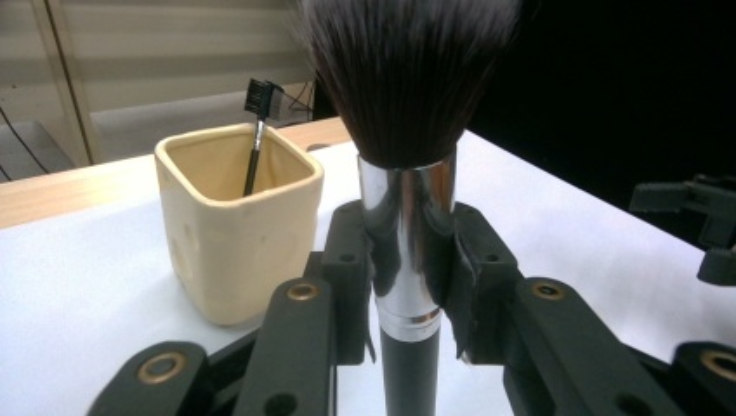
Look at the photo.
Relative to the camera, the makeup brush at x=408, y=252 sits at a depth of 84 millimetres.
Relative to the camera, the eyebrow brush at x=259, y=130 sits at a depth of 260 millimetres.
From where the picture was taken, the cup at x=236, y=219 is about 198 millimetres away.
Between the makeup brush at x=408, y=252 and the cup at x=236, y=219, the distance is 139 millimetres.
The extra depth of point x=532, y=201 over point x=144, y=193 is 106 millimetres.
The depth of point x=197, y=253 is 215 millimetres.
